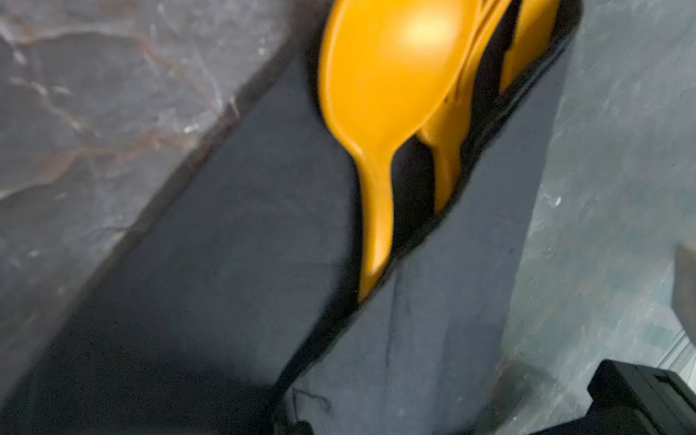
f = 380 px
Between pixel <581, 228> and pixel <279, 17>, the lens is nearest to pixel <279, 17>.
The camera sees pixel <371, 307> at a depth of 97 millimetres.
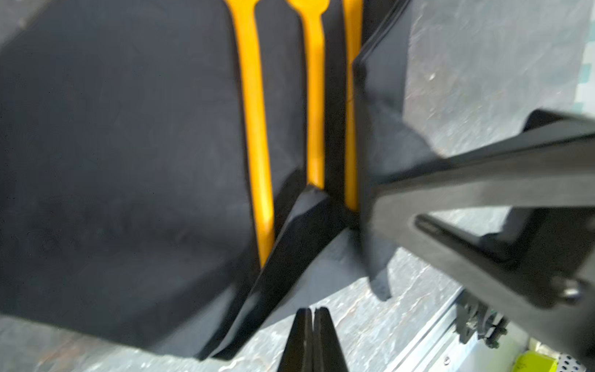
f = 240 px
Between pixel <455, 131> and pixel <122, 250>, the lens is nearest to pixel <122, 250>.
The camera sees pixel <579, 235> at a depth of 70 millimetres.
